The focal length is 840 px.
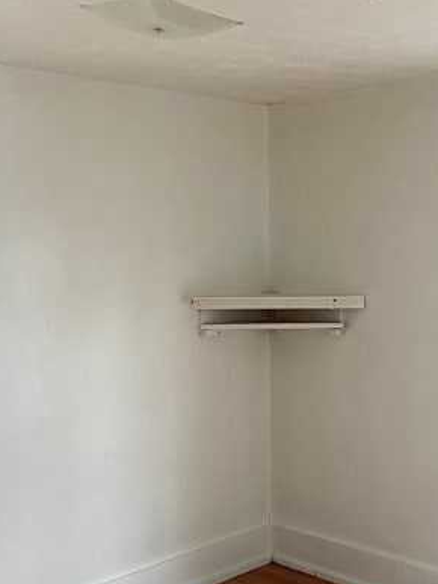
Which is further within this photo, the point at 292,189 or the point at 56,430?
the point at 292,189

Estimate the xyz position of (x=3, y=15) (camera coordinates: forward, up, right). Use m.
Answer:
(2.50, 0.80, -0.63)

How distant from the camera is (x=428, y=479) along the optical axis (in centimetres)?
363

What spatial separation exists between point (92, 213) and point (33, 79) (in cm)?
56

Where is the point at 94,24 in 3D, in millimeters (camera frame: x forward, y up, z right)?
(2611, 811, -378)

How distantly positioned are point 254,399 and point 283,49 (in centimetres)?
184

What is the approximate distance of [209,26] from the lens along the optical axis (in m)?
2.04

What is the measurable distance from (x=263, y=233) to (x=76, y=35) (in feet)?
5.49

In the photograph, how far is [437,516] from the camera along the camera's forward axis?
3607mm

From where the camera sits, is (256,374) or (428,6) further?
(256,374)

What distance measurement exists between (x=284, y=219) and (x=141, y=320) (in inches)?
36.7

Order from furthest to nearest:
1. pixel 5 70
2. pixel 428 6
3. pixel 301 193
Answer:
pixel 301 193, pixel 5 70, pixel 428 6

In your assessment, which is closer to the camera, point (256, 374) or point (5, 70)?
point (5, 70)

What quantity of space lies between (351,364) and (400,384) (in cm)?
28

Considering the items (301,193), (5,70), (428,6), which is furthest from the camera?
(301,193)

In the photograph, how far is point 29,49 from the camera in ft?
9.64

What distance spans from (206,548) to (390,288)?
1499mm

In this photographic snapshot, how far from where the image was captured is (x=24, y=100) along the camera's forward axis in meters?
3.25

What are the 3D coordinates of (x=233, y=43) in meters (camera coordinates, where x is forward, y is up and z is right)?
(2.87, 0.83, 0.05)

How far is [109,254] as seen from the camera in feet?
11.6

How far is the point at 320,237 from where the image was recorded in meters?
3.97

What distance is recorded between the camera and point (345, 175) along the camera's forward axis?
386 centimetres

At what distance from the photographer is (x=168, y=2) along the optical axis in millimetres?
1976
